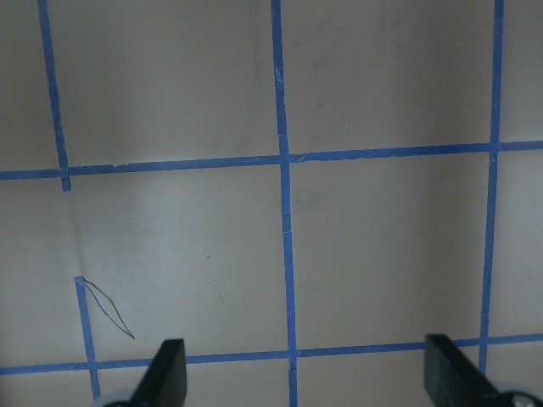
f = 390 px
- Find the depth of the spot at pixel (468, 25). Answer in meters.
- 0.422 meters.
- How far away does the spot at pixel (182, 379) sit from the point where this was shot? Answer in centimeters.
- 14.1 centimeters.
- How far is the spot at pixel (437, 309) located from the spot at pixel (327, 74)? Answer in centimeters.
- 30.9 centimeters.
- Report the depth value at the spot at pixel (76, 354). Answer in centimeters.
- 48.2 centimeters.
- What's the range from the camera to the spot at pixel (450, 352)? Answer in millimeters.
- 128 millimeters.
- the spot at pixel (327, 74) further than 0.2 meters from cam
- Yes.
